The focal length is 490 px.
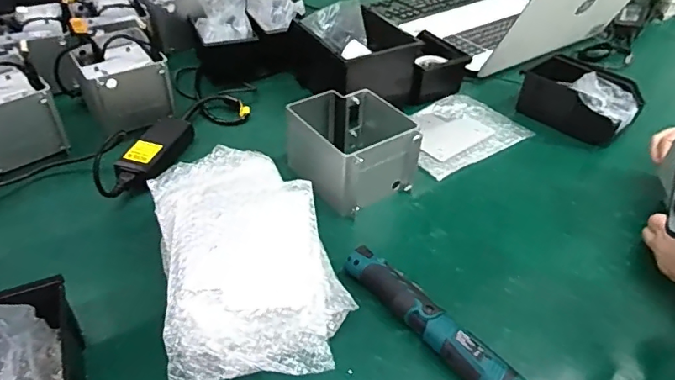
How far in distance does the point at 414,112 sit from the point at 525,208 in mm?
278

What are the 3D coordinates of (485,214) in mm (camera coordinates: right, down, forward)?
(204, 36, 699)

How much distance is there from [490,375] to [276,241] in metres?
0.24

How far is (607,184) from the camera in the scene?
2.516ft

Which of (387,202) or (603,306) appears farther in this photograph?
(387,202)

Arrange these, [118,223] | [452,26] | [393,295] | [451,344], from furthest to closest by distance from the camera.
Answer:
[452,26], [118,223], [393,295], [451,344]

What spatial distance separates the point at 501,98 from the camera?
913mm

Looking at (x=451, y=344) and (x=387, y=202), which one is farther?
(x=387, y=202)

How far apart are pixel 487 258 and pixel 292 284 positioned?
29.1cm

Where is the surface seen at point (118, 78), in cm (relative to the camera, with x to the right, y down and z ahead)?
(-33.8, -17.0, 75.2)

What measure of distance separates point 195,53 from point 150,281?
0.54 m

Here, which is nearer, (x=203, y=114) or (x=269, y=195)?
(x=269, y=195)

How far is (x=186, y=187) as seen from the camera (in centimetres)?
57.6

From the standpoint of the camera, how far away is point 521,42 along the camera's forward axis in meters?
0.92

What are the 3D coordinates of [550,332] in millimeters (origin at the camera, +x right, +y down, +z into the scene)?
(237, 161, 559)

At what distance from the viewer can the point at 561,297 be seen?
0.60m

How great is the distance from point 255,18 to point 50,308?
0.65 meters

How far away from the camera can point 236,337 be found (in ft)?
1.46

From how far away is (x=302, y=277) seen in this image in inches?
18.79

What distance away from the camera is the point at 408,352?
0.53m

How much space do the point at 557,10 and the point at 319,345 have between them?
754 millimetres

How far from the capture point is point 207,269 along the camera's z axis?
483mm

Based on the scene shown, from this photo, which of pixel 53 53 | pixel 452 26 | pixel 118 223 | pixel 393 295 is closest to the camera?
pixel 393 295
